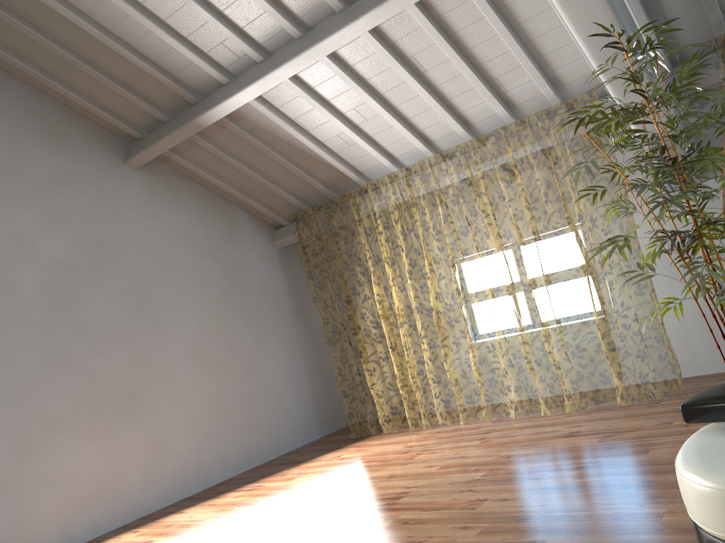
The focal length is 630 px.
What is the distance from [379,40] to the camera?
193 inches

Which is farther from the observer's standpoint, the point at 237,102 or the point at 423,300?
the point at 423,300

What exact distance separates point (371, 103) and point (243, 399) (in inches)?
130

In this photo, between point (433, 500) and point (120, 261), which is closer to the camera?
point (433, 500)

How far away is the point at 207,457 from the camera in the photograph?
19.9ft

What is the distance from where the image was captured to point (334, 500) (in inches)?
173

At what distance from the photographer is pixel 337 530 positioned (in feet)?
12.1

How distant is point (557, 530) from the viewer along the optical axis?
9.46 feet

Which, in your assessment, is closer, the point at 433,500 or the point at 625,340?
the point at 433,500

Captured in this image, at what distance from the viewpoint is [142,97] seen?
5.64 m

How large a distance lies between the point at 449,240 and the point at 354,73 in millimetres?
9924

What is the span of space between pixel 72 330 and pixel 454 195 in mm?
10777

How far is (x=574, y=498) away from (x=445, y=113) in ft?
11.5

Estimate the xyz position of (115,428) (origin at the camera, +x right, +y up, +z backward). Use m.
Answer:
(-2.13, -1.35, -5.41)

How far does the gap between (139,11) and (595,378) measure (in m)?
10.8

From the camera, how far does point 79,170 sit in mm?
5755

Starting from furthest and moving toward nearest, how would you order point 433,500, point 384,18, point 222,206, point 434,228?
point 434,228 → point 222,206 → point 384,18 → point 433,500

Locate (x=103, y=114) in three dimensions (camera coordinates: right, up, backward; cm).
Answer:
(-240, 145, -580)

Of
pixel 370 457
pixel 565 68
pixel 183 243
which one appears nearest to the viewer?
pixel 565 68

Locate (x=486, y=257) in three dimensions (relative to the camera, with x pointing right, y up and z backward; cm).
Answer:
(284, 33, -1441)

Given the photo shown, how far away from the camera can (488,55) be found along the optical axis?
504 centimetres

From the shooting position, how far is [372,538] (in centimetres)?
340

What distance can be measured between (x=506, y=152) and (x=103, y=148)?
9264 mm
